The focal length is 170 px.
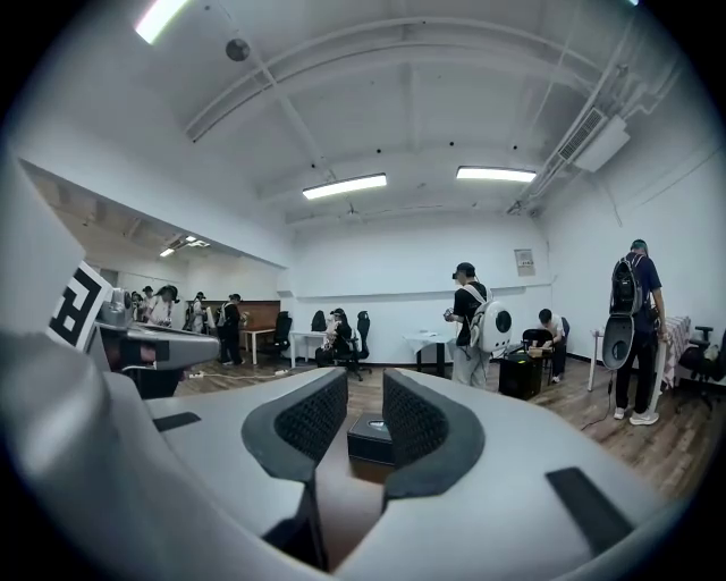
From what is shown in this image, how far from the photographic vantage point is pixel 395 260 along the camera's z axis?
3.748 m

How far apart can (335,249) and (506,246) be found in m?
3.964

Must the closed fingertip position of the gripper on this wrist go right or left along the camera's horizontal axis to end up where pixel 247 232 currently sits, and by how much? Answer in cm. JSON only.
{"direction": "left", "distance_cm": 220.4}

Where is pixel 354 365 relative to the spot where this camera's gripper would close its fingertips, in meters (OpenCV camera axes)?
(-0.163, 1.538, 3.111)

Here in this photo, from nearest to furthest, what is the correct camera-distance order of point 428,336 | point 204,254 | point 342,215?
point 428,336
point 342,215
point 204,254

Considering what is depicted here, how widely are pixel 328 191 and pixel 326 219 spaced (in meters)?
1.542

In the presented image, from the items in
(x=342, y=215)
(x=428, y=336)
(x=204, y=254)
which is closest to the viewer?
(x=428, y=336)

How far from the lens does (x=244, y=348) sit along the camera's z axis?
458.0 cm

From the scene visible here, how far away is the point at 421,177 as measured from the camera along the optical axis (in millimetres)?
2881

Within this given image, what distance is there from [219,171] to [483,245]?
528.7 cm

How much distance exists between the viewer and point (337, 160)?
259.4 centimetres

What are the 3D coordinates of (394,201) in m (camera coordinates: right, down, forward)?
(0.688, -1.857, 3.600)

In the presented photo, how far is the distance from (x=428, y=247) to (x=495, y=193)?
1946 millimetres

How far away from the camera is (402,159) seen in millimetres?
2539

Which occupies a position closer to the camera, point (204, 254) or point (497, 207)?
point (497, 207)

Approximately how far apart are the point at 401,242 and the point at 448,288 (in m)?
1.443

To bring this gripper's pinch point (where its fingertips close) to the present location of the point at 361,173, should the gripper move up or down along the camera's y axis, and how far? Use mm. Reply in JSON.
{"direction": "up", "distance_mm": 2123}

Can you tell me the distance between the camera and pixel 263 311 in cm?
445.4

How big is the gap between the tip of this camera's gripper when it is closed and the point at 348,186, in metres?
2.768

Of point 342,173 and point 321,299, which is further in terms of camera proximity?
point 321,299

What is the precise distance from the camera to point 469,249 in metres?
3.360

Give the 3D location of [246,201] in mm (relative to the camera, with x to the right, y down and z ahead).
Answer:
(-2254, -1620, 2798)

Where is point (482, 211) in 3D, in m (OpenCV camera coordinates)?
(2.749, -1.690, 3.355)

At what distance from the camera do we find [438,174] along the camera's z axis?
275.1 cm

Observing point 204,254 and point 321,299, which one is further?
point 204,254

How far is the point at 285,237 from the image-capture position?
4022 mm

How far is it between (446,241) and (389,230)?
4.221ft
